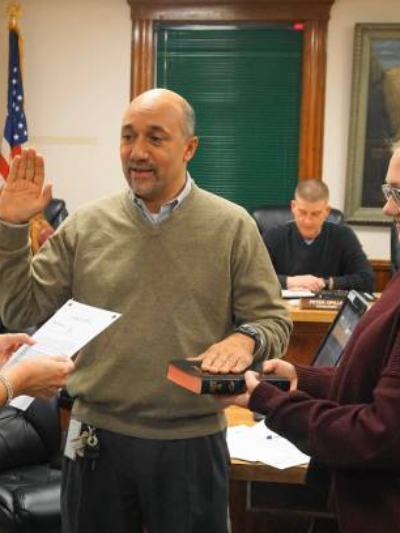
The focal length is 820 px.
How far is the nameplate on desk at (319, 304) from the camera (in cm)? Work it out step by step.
Endpoints: (300, 302), (342, 303)
Physical span ≈ 18.4 cm
Span in pixels = √((342 - 300)² + (303 - 302)²) = 42 px
Depth = focal length × physical span / span in pixels = 820 × 18.4 / 42 = 359.2 cm
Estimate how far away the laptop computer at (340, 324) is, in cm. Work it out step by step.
Endpoints: (362, 292), (320, 367)
Physical span ≈ 23.4 cm
Span in pixels = √((362 - 320)² + (367 - 292)²) = 86 px
Depth = focal length × physical span / span in pixels = 820 × 23.4 / 86 = 223.1 cm
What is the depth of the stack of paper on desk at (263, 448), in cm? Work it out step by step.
Endpoints: (227, 439), (309, 457)
Physical span ≈ 20.7 cm
Span in pixels = √((309 - 227)² + (457 - 439)²) = 84 px
Depth = focal length × physical span / span in pixels = 820 × 20.7 / 84 = 202.1 cm
